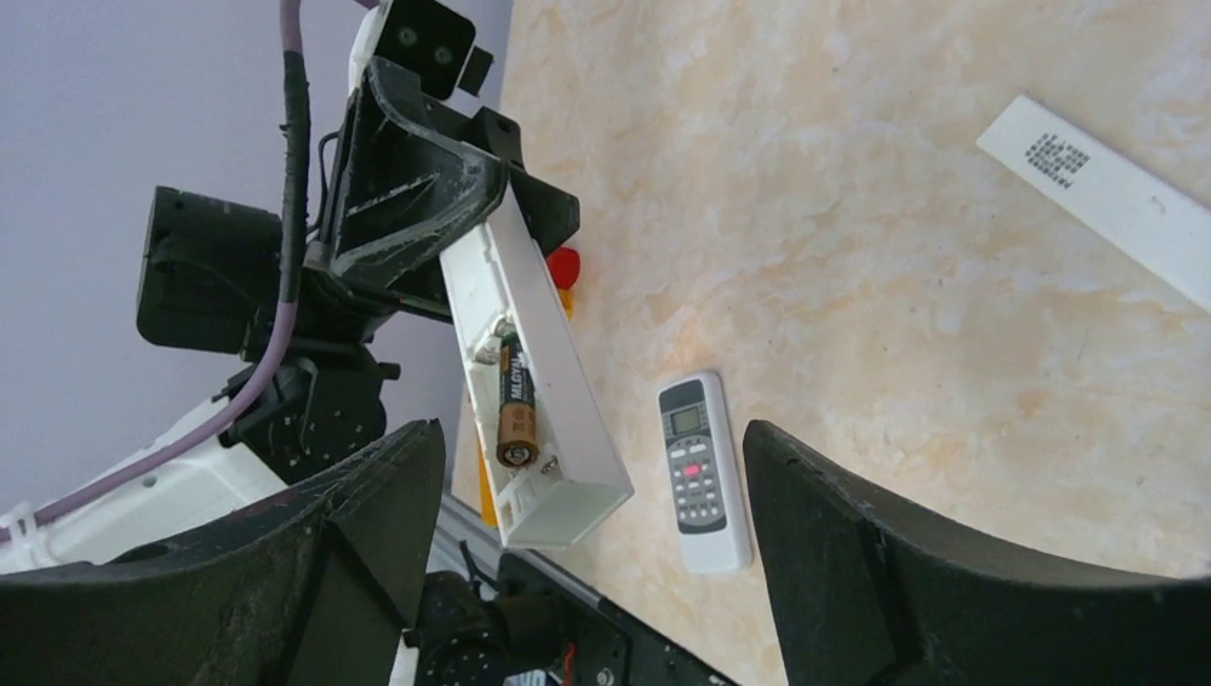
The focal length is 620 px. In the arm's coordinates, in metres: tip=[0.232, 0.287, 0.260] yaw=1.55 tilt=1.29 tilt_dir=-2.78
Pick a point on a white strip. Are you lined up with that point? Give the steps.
White strip: pixel (1141, 215)
Spot straight below the gripper: (589, 432)
Offset right in the image ≈ 0.073 m
Offset up in the image ≈ 0.102 m
Image right, in the arm's axes = (cos(yaw), sin(yaw)) = (cos(1.55), sin(1.55)) = (0.021, 1.000)
Image up, in the arm's axes = (-sin(yaw), cos(yaw)) = (-1.000, 0.021)
Move = offset right × image right + offset up × image up = 0.073 × (0.021, 1.000) + 0.102 × (-1.000, 0.021) = (-0.100, 0.075) m
Goal = tip + move = (0.232, 0.287) + (-0.100, 0.075) = (0.132, 0.362) m
Distance to move = √((-0.100)² + 0.075²) = 0.125 m
Lined up (within 0.02 m)? 0.125 ≥ 0.02, so no
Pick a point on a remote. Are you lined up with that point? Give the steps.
Remote: pixel (709, 503)
Spot straight below the gripper: (589, 432)
Offset right in the image ≈ -0.171 m (measured in the arm's xy plane; from this camera angle, the point appears right of the landing spot)
Offset up in the image ≈ -0.021 m
Image right, in the arm's axes = (cos(yaw), sin(yaw)) = (cos(1.55), sin(1.55)) = (0.021, 1.000)
Image up, in the arm's axes = (-sin(yaw), cos(yaw)) = (-1.000, 0.021)
Move = offset right × image right + offset up × image up = -0.171 × (0.021, 1.000) + (-0.021) × (-1.000, 0.021) = (0.017, -0.171) m
Goal = tip + move = (0.232, 0.287) + (0.017, -0.171) = (0.249, 0.116) m
Distance to move = √(0.017² + (-0.171)²) = 0.172 m
Lined up (within 0.02 m)? 0.172 ≥ 0.02, so no
